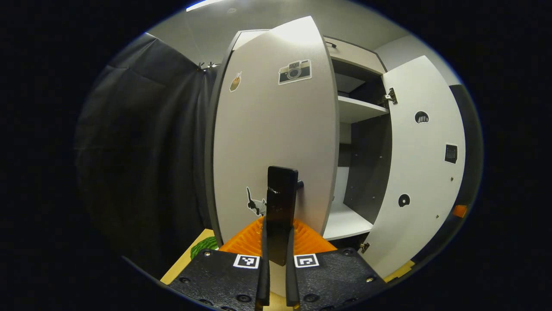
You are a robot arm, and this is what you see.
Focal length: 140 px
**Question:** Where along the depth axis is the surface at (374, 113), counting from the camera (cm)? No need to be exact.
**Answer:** Close to 36 cm.

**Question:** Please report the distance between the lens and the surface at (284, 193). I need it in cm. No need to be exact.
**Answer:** 11 cm, roughly.

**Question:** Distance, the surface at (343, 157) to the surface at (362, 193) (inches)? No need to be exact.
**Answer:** About 8 in apart.

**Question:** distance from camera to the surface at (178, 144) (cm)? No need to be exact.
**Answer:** The depth is 70 cm.

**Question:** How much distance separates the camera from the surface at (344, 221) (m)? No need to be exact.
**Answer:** Roughly 0.42 m from the viewpoint.

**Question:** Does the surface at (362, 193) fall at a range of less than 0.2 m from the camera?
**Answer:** no

